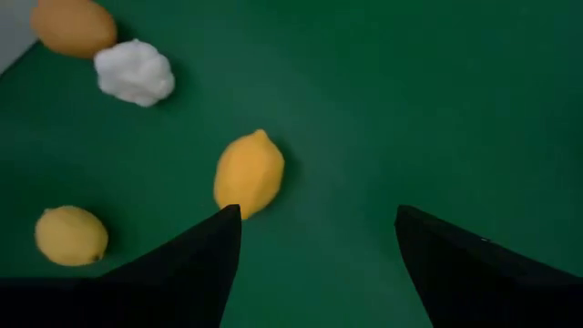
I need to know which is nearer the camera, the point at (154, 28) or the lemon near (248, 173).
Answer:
The closer one is the lemon near (248, 173).
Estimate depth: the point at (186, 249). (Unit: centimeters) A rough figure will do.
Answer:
7 centimeters, roughly.
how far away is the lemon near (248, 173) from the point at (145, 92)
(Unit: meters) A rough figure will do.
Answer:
It's about 0.13 meters.
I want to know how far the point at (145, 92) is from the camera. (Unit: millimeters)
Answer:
Depth: 263 millimeters.
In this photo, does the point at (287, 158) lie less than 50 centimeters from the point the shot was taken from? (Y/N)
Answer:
Y.
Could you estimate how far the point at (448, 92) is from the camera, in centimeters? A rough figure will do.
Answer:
That's 22 centimeters.
